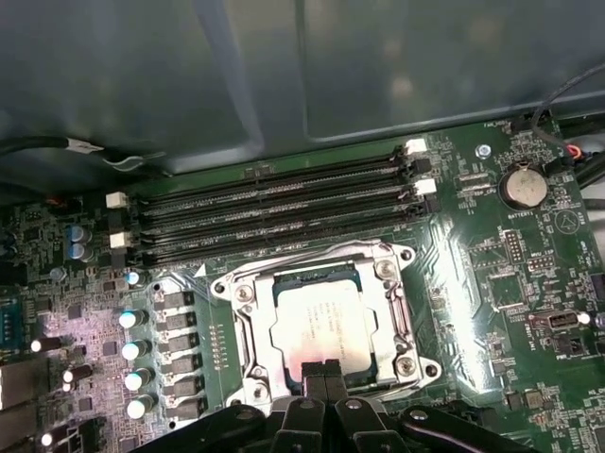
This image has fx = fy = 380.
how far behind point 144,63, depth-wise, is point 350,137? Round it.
8 centimetres
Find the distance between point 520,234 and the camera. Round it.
19 centimetres
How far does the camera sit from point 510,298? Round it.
18 centimetres
